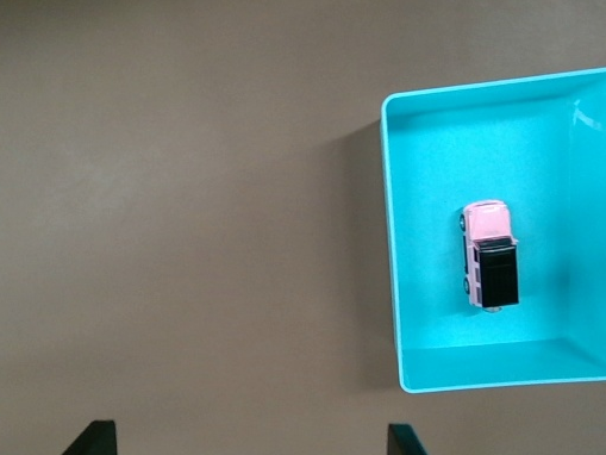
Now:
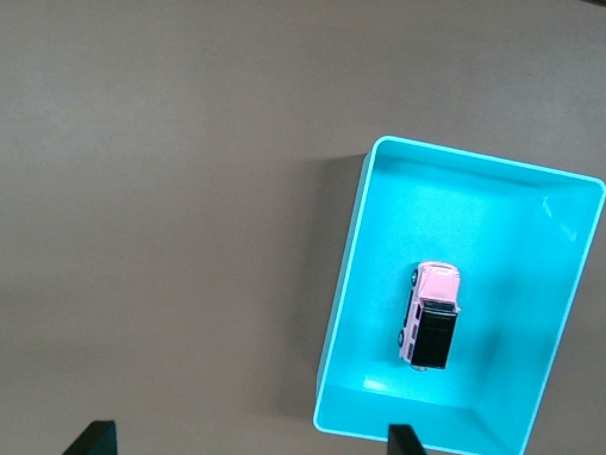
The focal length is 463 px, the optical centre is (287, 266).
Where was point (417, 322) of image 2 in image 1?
[477, 265]
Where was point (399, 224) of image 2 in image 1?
[432, 176]
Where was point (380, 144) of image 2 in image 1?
[388, 105]
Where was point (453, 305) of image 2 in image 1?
[508, 238]
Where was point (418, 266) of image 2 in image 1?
[463, 210]
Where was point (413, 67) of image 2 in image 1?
[402, 21]
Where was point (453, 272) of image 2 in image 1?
[499, 206]
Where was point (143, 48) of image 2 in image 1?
[151, 90]
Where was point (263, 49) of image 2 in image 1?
[256, 54]
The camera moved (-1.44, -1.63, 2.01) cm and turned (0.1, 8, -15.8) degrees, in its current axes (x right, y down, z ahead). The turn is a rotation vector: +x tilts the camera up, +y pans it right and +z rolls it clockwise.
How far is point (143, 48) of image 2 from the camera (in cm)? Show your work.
Same point in image 1: (151, 90)
Lens distortion: small
Corrected for the turn = (151, 90) rotated by (-0.1, -8, 15.8) degrees = (135, 42)
Parallax in x = 135 - 143 = -8 px, too small to triangulate
Depth by eye ≈ 52.4 cm
